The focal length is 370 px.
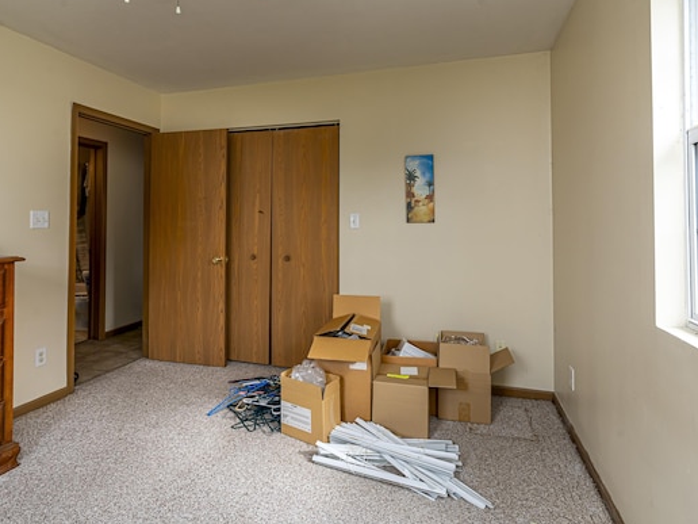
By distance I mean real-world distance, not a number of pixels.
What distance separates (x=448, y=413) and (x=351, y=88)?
8.27 ft

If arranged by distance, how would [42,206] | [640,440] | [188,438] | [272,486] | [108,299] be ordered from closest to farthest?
[640,440]
[272,486]
[188,438]
[42,206]
[108,299]

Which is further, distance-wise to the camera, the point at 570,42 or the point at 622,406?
the point at 570,42

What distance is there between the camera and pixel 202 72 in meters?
2.97

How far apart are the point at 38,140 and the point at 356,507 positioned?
297 centimetres

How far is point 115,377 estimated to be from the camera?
9.97 feet

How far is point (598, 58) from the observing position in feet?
5.59

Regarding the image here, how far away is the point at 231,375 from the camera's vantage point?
3080 millimetres

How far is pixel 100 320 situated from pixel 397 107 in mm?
3829

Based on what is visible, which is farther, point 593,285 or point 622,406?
point 593,285

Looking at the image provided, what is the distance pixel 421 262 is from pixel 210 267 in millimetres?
1822

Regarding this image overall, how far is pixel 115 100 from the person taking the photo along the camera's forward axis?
3.03 metres

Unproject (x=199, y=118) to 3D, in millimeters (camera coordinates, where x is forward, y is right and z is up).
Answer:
(3398, -1382, 1326)

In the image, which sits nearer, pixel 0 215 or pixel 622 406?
pixel 622 406

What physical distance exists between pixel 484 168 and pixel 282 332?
2099 millimetres

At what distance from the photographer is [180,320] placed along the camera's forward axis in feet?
11.0

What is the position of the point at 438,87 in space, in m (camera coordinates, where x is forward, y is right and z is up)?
(2.82, 0.68, 1.33)

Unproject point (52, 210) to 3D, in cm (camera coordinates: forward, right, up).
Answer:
(258, -209, 36)

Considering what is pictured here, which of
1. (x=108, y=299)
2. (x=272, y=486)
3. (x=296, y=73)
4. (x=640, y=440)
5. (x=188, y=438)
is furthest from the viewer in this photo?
(x=108, y=299)

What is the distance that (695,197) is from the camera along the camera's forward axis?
3.84 ft

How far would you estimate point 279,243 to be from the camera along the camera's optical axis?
10.6ft

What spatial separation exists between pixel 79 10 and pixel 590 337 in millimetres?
3304

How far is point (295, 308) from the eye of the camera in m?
3.19
